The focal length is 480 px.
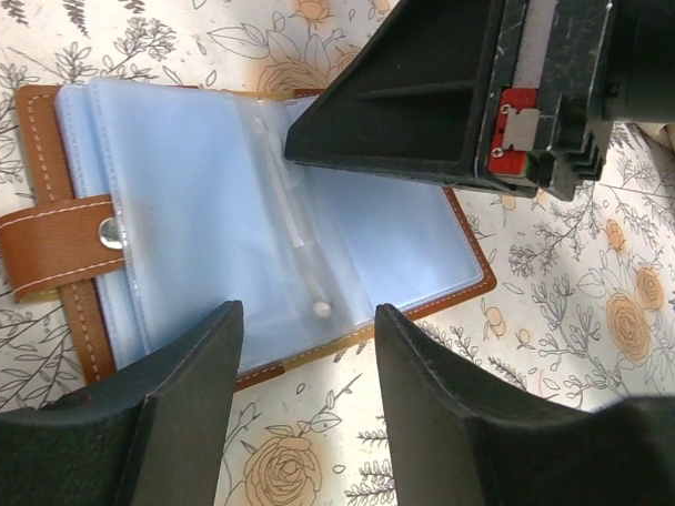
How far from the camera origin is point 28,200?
0.441ft

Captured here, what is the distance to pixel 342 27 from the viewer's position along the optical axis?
0.224 meters

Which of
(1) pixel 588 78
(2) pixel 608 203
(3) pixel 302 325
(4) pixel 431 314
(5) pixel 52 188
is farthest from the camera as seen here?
(2) pixel 608 203

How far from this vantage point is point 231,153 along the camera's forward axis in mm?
166

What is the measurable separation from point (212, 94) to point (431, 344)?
4.68 inches

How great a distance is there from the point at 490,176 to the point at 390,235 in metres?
0.074

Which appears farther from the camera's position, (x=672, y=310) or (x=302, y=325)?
(x=672, y=310)

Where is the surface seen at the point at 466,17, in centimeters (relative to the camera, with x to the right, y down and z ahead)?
(3.6, -6.6, 13.5)

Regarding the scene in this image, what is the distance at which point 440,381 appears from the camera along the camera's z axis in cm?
8.6

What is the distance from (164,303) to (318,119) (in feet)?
0.267

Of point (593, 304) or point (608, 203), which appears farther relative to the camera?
point (608, 203)

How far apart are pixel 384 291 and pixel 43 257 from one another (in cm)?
11.5

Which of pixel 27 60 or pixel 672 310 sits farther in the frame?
pixel 672 310

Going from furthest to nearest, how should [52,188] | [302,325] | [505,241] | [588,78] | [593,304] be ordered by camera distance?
1. [593,304]
2. [505,241]
3. [302,325]
4. [52,188]
5. [588,78]

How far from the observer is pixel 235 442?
0.478 feet

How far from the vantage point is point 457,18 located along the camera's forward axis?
5.40 inches

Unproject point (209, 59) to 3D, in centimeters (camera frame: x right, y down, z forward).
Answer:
(-4.9, -7.5, 18.1)

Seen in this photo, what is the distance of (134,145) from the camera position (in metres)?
0.145

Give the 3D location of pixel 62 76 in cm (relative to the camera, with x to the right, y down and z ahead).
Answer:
(-9.0, -5.8, 15.0)

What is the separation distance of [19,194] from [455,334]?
0.550ft

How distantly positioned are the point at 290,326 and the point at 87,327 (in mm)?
63

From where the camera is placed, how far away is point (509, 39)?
112 mm

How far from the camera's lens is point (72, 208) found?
13.0 centimetres
